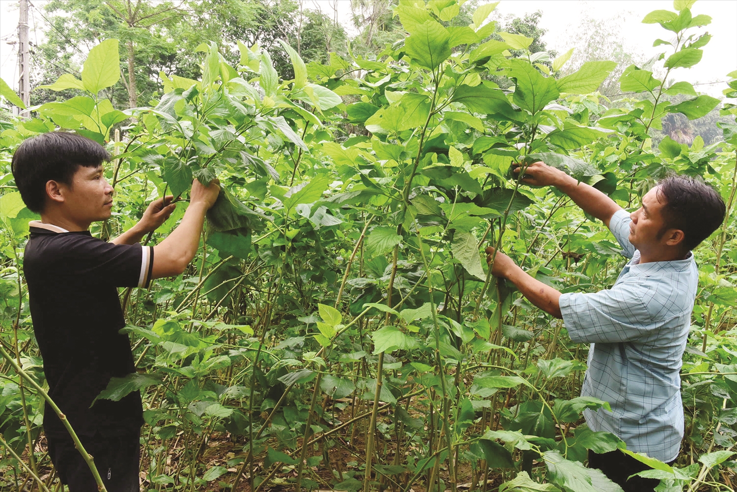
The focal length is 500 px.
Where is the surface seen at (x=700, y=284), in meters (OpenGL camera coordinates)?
(1.39, -0.16, -2.09)

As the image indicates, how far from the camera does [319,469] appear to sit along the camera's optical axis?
7.99 feet

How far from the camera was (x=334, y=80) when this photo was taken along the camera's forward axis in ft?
5.81

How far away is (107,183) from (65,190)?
0.12m

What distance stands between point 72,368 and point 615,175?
197 cm

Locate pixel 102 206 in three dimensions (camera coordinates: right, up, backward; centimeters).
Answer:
(-76, 11, -142)

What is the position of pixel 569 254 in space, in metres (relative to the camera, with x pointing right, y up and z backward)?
(0.86, -0.04, -2.14)

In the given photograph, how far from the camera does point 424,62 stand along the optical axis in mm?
1119

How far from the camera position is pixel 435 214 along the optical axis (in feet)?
4.22

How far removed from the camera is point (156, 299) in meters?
1.81

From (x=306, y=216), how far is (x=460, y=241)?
44cm

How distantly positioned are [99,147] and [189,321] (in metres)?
0.56

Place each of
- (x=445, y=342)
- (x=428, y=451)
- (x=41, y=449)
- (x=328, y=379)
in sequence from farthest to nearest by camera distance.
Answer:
1. (x=41, y=449)
2. (x=428, y=451)
3. (x=328, y=379)
4. (x=445, y=342)

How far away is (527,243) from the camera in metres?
2.51

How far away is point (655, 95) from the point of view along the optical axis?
179 cm

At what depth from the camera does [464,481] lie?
2.43m

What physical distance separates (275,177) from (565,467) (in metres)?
0.98

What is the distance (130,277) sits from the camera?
129 cm

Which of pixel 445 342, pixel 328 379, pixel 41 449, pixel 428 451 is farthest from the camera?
pixel 41 449

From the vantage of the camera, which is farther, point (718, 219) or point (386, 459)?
point (386, 459)

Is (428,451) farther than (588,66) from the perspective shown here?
Yes

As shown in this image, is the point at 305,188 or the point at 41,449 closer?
the point at 305,188

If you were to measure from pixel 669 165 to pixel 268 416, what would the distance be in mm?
1694
